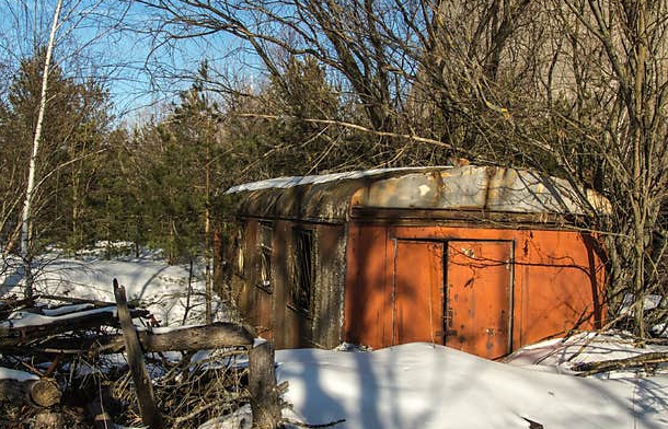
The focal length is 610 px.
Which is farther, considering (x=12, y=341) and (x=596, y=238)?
(x=596, y=238)

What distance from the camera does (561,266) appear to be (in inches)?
325

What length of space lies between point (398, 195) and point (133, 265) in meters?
12.5

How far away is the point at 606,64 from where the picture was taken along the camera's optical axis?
10.5 metres

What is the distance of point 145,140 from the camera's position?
2431cm

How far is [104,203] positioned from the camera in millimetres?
17118

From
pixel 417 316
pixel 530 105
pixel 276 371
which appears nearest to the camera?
pixel 276 371

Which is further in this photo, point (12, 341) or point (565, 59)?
point (565, 59)

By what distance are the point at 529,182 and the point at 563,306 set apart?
1.73 meters

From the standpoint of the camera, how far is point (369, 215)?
762cm

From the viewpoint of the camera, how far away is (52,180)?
19.6m

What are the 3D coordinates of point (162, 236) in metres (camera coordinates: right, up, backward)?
(-3.81, -0.50, -13.35)

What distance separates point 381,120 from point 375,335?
6528mm

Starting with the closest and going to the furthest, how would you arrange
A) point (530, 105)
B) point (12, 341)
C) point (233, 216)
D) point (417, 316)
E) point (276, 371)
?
point (12, 341)
point (276, 371)
point (417, 316)
point (530, 105)
point (233, 216)

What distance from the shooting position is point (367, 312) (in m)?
7.58

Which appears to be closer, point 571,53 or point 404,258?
point 404,258

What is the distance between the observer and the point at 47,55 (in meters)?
13.2

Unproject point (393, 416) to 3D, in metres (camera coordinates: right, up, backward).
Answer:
(0.44, -1.49, -4.50)

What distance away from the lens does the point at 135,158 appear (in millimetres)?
22136

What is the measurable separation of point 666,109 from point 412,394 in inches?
236

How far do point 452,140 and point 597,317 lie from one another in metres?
4.10

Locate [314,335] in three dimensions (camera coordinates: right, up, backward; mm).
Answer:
(-256, -1586, -7963)

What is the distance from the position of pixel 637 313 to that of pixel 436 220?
277 cm
